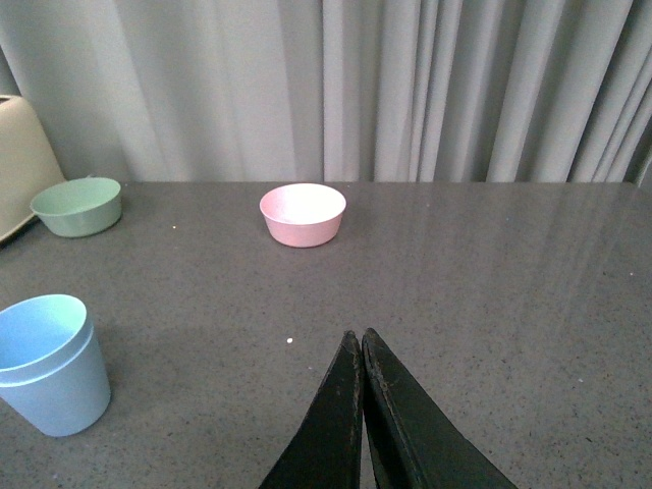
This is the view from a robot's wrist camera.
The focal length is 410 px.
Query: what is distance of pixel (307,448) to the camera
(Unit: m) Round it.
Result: 0.06
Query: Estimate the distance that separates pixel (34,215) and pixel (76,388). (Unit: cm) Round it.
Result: 45
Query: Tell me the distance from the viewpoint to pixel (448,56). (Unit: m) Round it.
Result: 0.60
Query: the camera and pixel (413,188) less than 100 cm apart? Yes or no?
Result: yes
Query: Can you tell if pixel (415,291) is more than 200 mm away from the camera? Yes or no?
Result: yes
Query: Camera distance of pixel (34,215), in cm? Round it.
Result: 63
